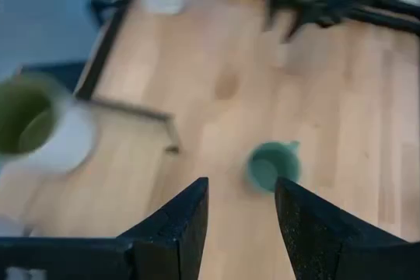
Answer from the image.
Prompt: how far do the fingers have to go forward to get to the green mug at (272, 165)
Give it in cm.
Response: 36.7

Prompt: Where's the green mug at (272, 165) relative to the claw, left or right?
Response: right

